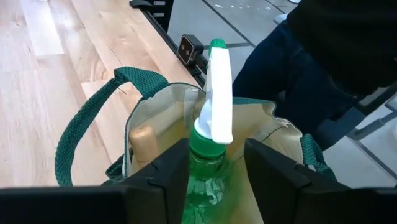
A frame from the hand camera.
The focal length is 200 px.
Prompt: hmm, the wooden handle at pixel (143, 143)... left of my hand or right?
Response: Left

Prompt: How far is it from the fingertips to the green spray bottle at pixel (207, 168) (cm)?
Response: 2.9 cm

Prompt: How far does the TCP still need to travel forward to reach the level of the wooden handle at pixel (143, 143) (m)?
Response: 0.016 m

